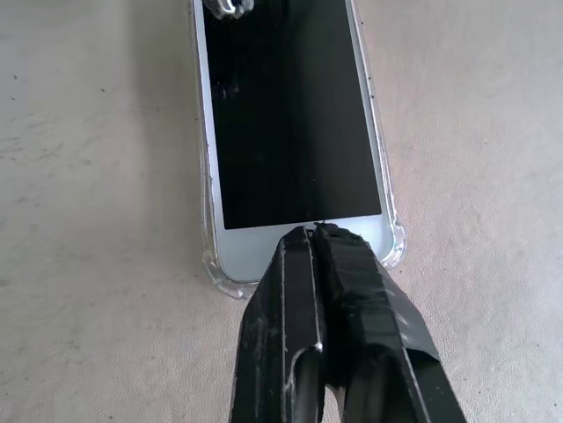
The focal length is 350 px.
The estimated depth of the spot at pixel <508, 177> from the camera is twelve centimetres.
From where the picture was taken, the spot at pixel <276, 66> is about eleven centimetres away.
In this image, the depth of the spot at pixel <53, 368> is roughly nine centimetres.
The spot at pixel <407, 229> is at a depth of eleven centimetres.
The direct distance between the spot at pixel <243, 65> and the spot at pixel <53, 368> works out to ten centimetres.
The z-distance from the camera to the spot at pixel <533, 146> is twelve centimetres.
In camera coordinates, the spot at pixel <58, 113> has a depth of ten centimetres.
